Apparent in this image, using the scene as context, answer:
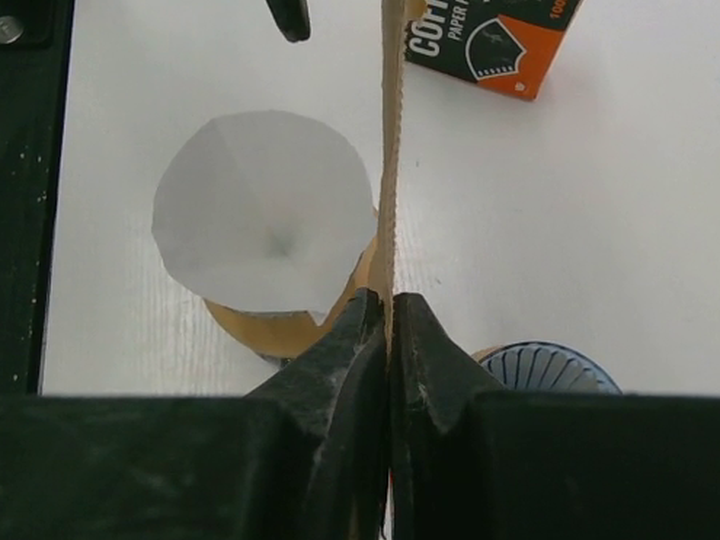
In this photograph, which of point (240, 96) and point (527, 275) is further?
point (240, 96)

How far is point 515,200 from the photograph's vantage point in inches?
19.08

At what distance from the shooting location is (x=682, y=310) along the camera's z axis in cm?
45.7

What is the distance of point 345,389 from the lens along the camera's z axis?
84 mm

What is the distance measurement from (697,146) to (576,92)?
0.123m

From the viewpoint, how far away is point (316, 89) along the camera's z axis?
51.5cm

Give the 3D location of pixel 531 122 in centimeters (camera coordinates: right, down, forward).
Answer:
(15.8, -13.5, 50.8)

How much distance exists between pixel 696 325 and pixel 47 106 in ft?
1.913

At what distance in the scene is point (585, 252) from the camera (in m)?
0.472

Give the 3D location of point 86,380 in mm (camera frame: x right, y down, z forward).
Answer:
(-200, 81, 437)

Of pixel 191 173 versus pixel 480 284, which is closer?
pixel 191 173

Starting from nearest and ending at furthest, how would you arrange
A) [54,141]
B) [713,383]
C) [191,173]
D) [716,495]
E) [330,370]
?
[716,495]
[330,370]
[191,173]
[713,383]
[54,141]

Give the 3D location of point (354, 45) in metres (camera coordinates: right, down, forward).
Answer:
(-0.005, -0.213, 0.531)

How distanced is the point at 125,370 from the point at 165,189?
21.1cm

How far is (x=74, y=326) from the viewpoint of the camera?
17.67 inches

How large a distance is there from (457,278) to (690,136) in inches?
10.60

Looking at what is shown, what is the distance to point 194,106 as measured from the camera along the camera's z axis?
0.509m

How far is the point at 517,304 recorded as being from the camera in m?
0.457

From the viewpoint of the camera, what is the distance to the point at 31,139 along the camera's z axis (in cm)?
49.6

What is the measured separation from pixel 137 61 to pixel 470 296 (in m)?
0.366

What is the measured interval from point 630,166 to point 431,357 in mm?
474

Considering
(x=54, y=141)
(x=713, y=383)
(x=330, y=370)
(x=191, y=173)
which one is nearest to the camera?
(x=330, y=370)
